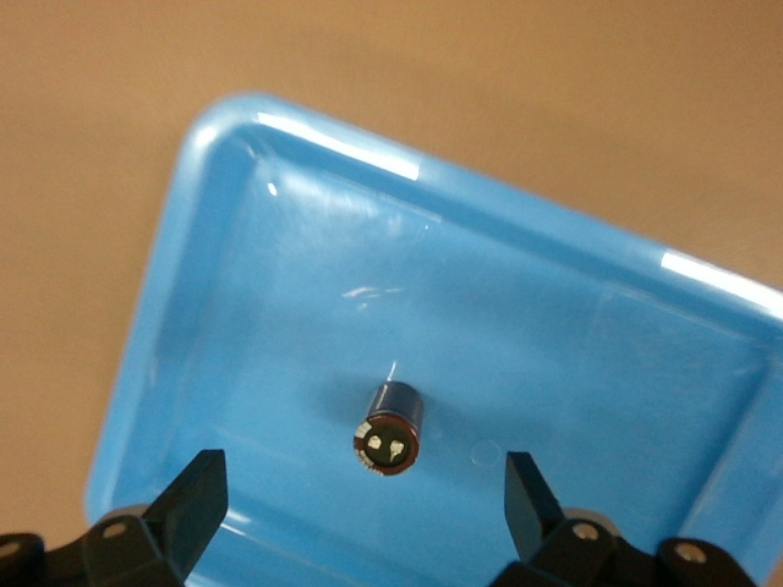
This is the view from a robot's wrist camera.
According to the wrist camera, the blue tray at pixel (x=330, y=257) sits relative to the claw's center line at 7.6 cm up.
Lining my fingers up with the capacitor takes a sideways move of 0.7 cm right.
The picture puts the blue tray at a depth of 25.2 cm.
Projected onto the approach axis, the distance from the fingertips to the capacitor comes to 5.0 cm.
